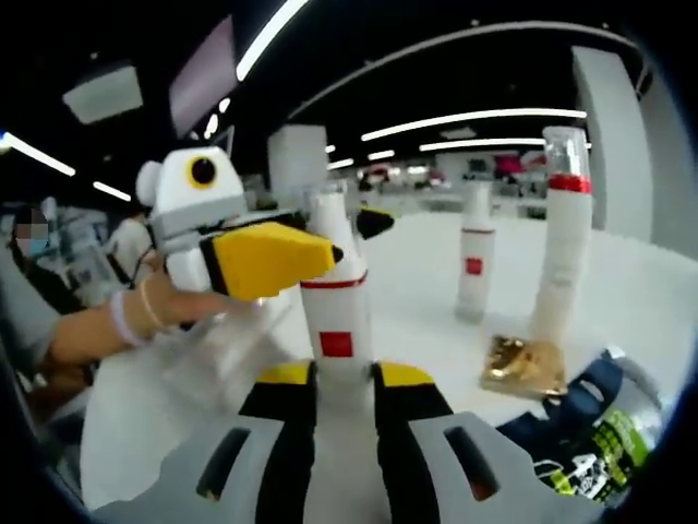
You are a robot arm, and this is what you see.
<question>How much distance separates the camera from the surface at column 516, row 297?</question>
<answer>about 20.7 cm</answer>
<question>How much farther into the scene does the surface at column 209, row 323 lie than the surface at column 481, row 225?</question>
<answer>about 6.4 cm</answer>
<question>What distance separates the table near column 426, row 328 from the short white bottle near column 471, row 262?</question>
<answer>about 6.8 cm</answer>
